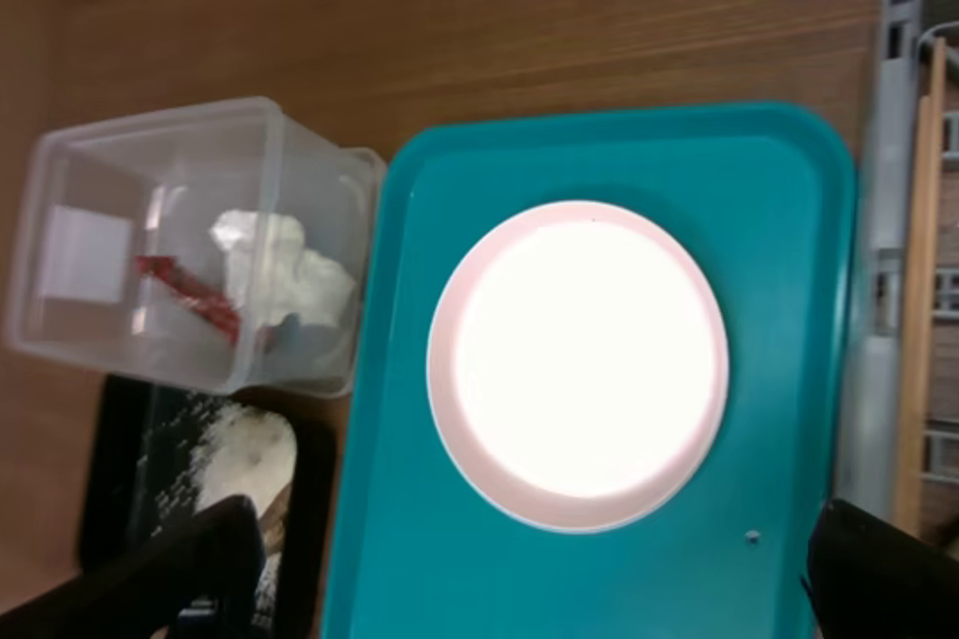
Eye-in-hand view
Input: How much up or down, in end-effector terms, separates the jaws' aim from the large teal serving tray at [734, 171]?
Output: up 0.013 m
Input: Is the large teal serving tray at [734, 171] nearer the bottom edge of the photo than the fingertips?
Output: no
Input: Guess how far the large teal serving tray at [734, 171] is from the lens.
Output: approximately 0.316 m
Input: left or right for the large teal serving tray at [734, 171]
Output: right
